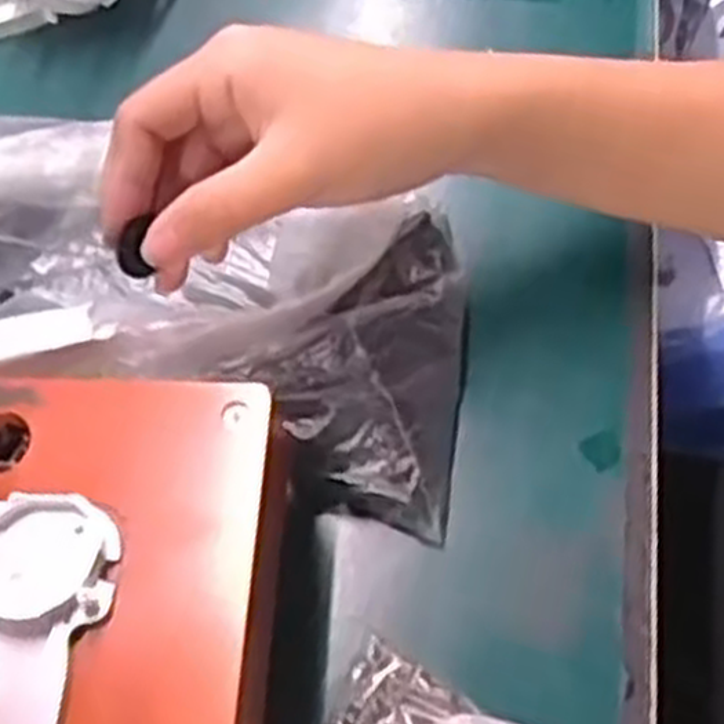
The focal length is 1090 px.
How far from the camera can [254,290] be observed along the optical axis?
421 millimetres

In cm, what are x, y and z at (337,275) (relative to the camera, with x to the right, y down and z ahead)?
(-0.8, -3.1, 37.5)

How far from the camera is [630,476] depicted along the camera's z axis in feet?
1.243

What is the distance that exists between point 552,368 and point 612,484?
49 mm

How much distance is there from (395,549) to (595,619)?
0.070 m

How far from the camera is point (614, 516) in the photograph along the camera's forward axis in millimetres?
374

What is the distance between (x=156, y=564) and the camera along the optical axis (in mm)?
313

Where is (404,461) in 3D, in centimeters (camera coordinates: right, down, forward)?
(1.5, 3.1, 36.6)

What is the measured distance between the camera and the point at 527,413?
0.394m

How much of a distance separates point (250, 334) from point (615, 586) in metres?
0.146

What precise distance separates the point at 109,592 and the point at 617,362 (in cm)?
19.6

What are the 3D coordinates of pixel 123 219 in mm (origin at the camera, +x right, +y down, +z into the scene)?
(-74, -45, 343)

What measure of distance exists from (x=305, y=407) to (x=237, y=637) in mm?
79

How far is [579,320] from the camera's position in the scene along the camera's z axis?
16.15 inches

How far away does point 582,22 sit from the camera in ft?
1.527

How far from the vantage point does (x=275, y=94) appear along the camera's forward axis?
324mm

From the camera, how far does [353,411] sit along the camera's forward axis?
0.365 metres
